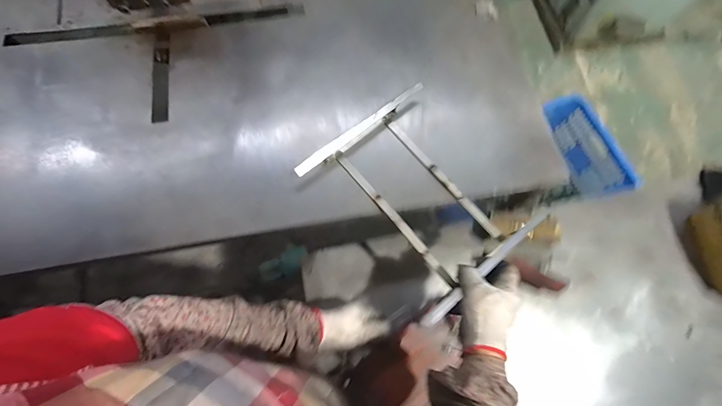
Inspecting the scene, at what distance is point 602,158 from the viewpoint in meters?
1.241

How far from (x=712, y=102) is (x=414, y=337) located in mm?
1965

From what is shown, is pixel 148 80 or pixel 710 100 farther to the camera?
pixel 710 100

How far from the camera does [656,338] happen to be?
57.8 centimetres

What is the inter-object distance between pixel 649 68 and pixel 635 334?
1737 mm

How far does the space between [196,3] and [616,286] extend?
2.963ft

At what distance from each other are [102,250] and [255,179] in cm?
22.5

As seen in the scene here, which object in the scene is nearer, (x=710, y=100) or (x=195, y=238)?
(x=195, y=238)

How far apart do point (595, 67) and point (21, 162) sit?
2.184 metres

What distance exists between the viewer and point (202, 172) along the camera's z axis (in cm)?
51.1

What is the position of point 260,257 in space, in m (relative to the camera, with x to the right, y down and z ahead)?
(-0.374, 0.202, 1.257)

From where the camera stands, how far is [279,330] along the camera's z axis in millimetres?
426

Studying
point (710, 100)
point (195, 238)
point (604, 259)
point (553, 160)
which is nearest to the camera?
point (195, 238)

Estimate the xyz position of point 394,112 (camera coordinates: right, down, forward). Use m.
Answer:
(0.054, -0.146, 0.542)

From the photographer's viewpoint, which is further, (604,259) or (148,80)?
(604,259)

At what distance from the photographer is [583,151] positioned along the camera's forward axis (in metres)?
1.295

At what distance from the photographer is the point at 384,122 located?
53.8 cm

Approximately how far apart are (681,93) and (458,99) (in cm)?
177.4

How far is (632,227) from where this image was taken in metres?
0.649

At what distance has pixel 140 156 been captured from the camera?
1.675 ft

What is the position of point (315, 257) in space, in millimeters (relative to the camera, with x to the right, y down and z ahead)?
(-82, 98, 607)

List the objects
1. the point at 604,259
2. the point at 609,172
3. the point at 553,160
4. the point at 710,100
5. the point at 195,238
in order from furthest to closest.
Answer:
the point at 710,100
the point at 609,172
the point at 604,259
the point at 553,160
the point at 195,238

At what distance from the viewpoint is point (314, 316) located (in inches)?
17.96
